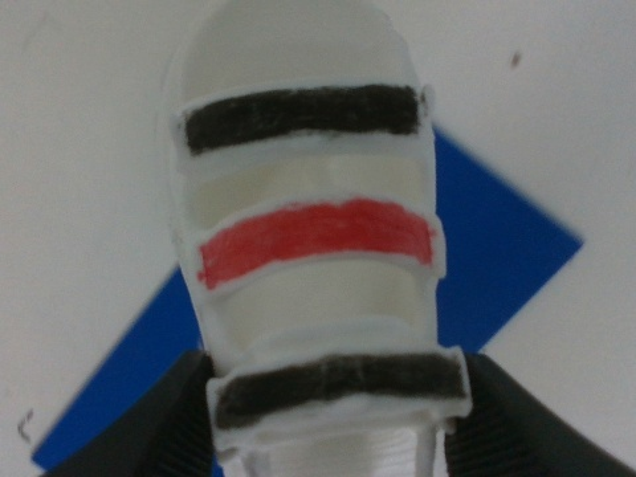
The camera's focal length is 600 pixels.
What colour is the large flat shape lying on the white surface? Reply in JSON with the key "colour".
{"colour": "blue"}
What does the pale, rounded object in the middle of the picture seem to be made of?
It seems to be made of plastic or a rubbery material.
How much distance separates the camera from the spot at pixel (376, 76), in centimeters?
9.9
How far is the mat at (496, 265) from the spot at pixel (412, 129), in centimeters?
9.8
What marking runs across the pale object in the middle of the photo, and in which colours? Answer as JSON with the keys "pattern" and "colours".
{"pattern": "stripes", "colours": ["black", "red"]}
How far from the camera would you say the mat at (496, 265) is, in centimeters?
18.9
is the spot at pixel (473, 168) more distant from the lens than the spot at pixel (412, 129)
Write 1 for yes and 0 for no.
1
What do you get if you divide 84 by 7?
Dividing 84 by 7 gives 12.
